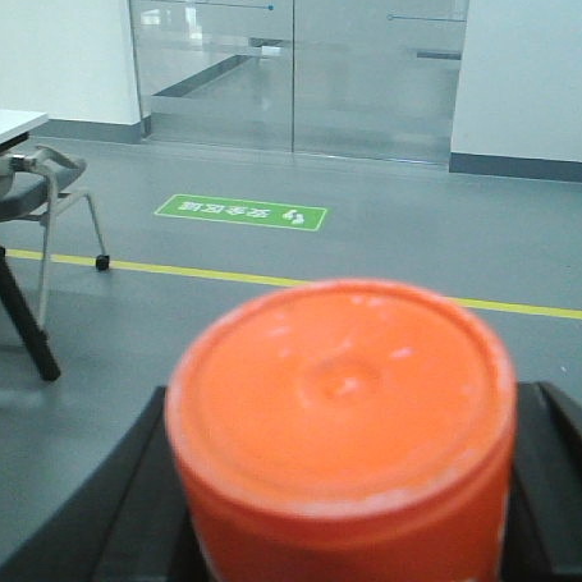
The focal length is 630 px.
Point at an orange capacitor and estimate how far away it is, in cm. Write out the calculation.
Pixel: (343, 429)
Endpoints: (166, 431), (514, 431)
Apparent size = 514 - 166 = 348 px
True size ≈ 4.3 cm
Distance from the camera = focal length * true size / apparent size = 630 * 4.3 / 348 = 7.8 cm
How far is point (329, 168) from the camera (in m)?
3.509
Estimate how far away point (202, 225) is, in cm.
275.0
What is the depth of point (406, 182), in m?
3.340
